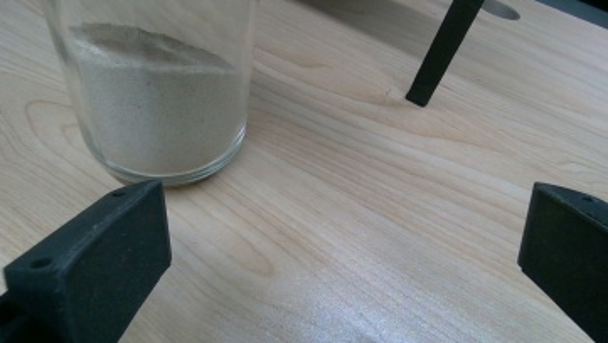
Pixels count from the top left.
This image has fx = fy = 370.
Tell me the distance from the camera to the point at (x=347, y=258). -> 0.08 m
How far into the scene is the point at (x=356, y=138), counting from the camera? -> 0.11 m
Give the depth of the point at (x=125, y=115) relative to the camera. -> 0.07 m
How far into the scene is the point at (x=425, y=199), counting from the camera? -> 0.10 m
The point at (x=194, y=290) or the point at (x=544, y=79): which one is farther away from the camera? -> The point at (x=544, y=79)
